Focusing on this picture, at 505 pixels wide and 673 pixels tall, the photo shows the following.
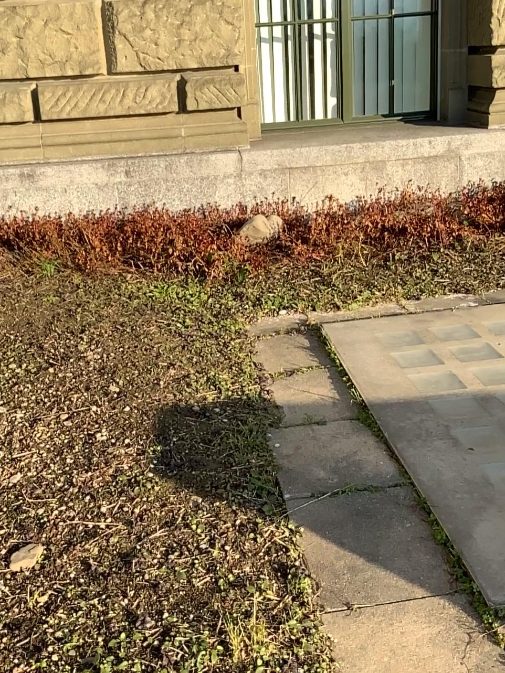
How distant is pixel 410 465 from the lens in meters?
2.72

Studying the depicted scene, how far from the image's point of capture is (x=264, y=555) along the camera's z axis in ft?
7.64

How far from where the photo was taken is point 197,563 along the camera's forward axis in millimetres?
2288

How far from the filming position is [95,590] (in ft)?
7.15

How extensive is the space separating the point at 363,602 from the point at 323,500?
0.47m

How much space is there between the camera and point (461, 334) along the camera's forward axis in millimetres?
3722

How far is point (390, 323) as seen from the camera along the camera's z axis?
397 centimetres

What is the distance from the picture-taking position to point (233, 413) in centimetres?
319

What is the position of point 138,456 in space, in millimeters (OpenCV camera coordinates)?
(-386, 408, 2866)

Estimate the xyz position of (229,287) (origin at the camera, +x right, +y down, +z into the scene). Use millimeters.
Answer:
(-128, -270, 4604)

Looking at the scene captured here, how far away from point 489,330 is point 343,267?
1265 millimetres

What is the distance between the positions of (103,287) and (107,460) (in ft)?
6.47

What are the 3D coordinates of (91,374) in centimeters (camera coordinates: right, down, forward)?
(-68, 16, 354)

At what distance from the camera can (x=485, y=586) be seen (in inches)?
84.4

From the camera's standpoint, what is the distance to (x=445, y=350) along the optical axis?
3562 mm
